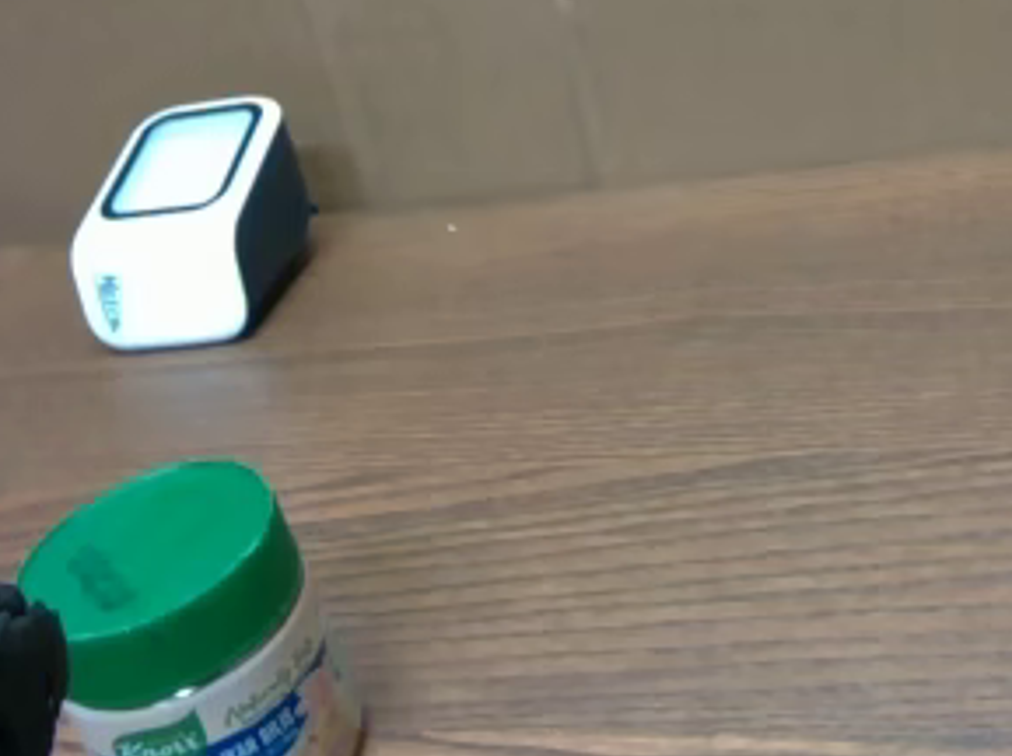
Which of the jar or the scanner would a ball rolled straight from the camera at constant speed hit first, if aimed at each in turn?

The jar

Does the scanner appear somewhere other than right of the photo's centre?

Yes

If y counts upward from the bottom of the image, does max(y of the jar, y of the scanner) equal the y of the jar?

No

